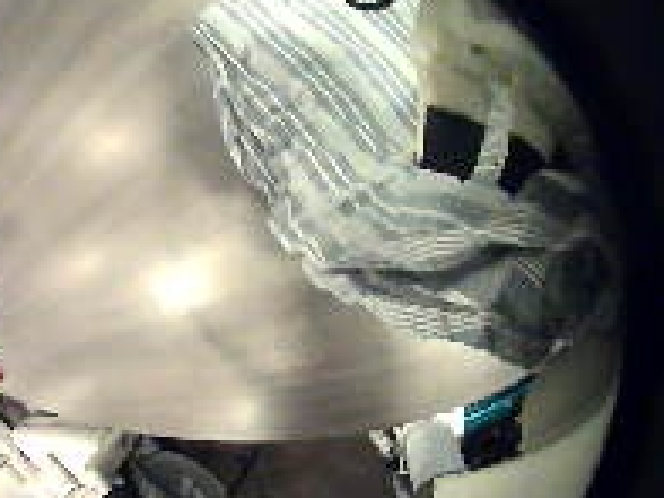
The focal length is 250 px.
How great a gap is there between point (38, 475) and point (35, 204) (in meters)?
2.88

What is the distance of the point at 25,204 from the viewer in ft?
0.67

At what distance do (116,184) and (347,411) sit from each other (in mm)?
414

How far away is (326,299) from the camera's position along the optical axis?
11.15 inches

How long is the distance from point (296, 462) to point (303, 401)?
56.70 inches

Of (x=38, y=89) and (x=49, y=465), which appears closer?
(x=38, y=89)

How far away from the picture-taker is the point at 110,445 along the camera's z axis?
0.69 metres

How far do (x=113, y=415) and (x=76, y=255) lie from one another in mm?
335

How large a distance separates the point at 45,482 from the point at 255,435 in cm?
272.9

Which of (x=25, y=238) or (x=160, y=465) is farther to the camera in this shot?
(x=160, y=465)

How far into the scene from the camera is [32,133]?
19.3 cm

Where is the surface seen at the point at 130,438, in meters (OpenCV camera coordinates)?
(-0.933, 1.028, 0.800)

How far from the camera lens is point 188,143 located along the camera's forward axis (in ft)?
0.79

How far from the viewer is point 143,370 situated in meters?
0.28

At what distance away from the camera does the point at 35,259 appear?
0.22m

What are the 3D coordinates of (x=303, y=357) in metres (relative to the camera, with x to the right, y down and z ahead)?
(-0.026, 0.124, 0.293)

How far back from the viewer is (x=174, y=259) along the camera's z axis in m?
0.26

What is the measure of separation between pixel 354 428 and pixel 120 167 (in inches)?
17.97

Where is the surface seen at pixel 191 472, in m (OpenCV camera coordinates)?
(-0.462, 0.957, 0.713)

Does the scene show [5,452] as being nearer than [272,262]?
No

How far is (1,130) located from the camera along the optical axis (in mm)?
174
